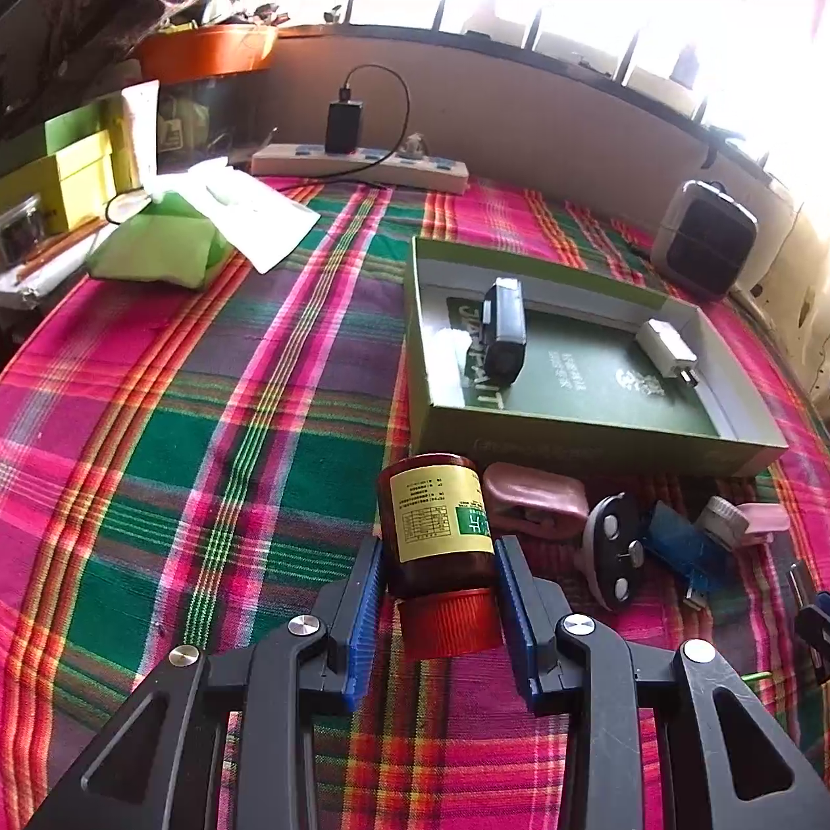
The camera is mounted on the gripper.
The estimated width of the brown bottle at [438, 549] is 1.2 inches.
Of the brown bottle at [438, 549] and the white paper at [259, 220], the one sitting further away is the white paper.
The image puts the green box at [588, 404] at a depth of 8.5 inches.
